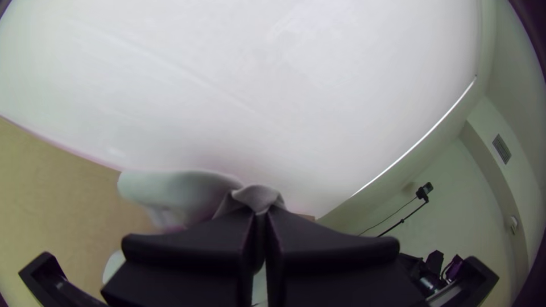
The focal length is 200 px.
[request] Distance of the point at column 343, row 63 from the lens? Measure in mm. A rough figure will do. Just the number.
[reply] 330
[request] How far back from the lens is the point at column 220, row 101? Measure in mm. A rough figure will do. Just the number.
[reply] 319
[request] Give me the range from the camera to the point at column 264, row 65. Measure in mm. A rough figure will do. Just the number.
[reply] 294
